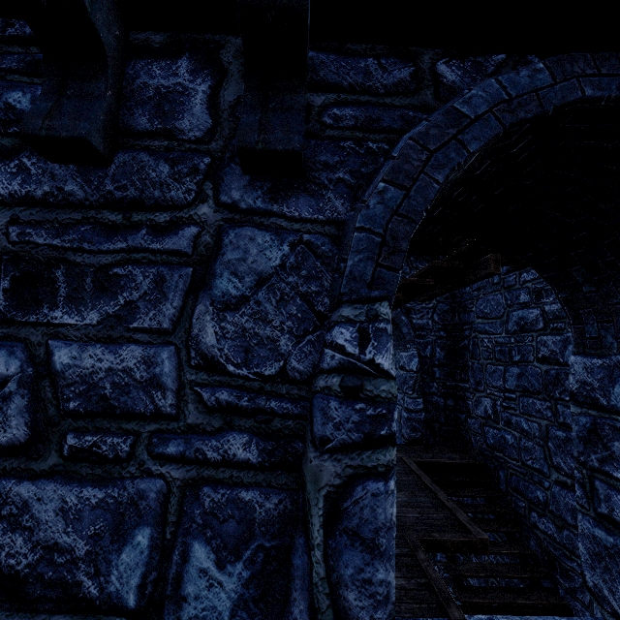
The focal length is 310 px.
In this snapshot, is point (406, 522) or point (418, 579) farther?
point (406, 522)

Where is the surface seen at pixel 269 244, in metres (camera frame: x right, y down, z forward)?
(-0.21, -0.34, 1.61)

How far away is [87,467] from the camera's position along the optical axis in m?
1.45

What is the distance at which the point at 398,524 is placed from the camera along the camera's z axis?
486 cm

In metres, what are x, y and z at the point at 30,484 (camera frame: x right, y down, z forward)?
(-1.29, 0.81, 1.43)

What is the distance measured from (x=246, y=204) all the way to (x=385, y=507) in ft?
5.10

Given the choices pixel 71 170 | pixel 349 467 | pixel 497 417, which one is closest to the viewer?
pixel 349 467

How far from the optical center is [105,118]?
1.56m

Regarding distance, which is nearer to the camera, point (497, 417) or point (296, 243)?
point (296, 243)

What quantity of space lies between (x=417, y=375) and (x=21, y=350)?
9167 mm

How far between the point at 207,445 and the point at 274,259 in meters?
0.96

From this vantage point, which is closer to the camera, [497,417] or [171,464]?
[171,464]

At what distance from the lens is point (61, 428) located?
1.46m

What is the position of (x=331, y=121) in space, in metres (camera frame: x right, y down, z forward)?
(0.12, -1.04, 1.71)

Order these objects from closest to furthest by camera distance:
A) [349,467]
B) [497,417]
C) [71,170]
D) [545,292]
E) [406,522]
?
[349,467] < [71,170] < [406,522] < [545,292] < [497,417]

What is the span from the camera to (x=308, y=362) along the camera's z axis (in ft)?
5.05

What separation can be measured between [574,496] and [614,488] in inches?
119

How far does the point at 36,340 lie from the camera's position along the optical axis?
1.51 metres

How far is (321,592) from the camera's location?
123 cm

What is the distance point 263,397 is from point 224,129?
1437 mm

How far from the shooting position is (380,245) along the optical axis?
155 cm

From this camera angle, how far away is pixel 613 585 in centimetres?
311

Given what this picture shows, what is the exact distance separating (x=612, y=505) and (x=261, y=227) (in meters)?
4.40
